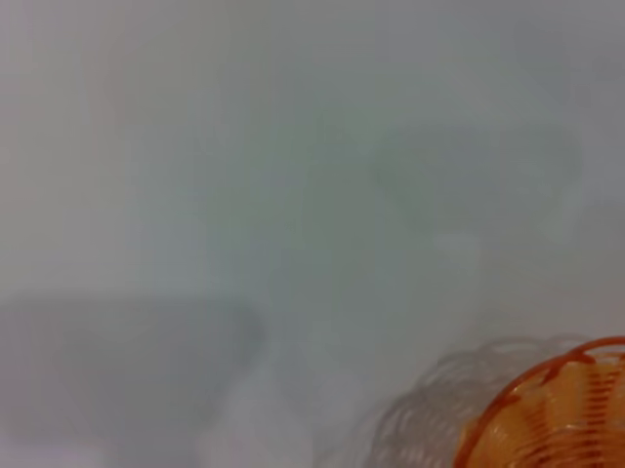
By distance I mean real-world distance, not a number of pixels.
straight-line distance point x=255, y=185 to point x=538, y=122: 0.155 meters
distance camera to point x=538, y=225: 0.281 meters
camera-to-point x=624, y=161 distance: 0.311 meters
